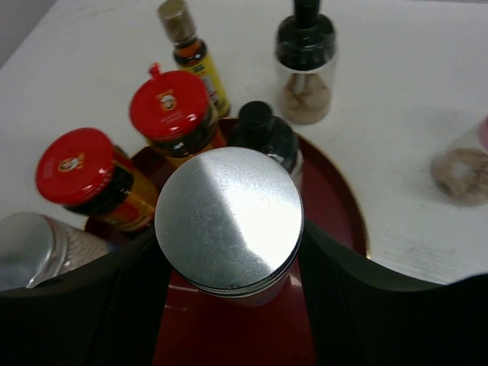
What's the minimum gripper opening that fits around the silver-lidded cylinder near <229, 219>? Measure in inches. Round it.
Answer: 2 inches
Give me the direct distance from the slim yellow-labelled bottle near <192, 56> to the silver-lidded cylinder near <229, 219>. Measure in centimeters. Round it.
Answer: 24 centimeters
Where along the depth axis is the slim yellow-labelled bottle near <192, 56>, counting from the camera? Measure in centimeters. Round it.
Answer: 30 centimeters
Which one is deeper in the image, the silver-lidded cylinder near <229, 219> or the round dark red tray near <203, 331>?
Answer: the round dark red tray
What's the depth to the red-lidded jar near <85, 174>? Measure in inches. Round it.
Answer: 9 inches
